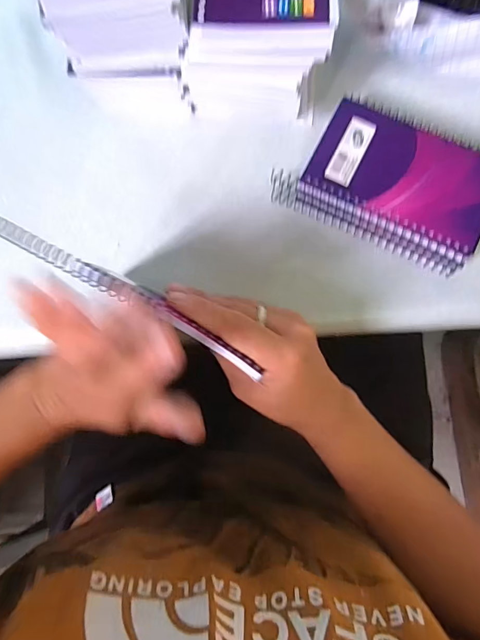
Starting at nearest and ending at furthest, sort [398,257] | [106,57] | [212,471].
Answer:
[106,57] < [398,257] < [212,471]

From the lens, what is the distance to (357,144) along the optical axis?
1.003ft

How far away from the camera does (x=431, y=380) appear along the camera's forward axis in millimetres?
1132

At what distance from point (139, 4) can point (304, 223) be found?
0.604 ft

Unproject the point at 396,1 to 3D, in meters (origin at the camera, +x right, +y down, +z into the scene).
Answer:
(0.112, -0.229, 0.285)

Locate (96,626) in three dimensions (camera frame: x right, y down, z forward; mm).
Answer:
(-72, 151, 216)

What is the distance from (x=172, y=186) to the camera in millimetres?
334

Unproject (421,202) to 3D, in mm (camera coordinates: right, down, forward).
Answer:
(130, -86, 301)

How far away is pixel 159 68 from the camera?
11.12 inches

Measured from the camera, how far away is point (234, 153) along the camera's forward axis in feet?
1.08

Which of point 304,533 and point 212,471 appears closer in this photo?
point 304,533

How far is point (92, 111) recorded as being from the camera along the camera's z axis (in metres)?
0.34

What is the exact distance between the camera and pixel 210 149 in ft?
1.09

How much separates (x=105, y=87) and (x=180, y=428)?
0.30m

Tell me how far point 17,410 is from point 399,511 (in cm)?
25.5

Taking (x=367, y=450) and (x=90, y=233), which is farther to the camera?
(x=90, y=233)

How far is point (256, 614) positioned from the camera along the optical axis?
9.51 inches

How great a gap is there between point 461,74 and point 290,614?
390 millimetres

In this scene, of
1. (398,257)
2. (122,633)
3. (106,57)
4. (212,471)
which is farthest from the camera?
(212,471)

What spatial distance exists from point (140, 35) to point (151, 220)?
131 millimetres

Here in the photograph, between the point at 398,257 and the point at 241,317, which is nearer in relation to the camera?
the point at 241,317

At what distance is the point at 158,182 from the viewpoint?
0.34m

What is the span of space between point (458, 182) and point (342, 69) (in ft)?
0.45
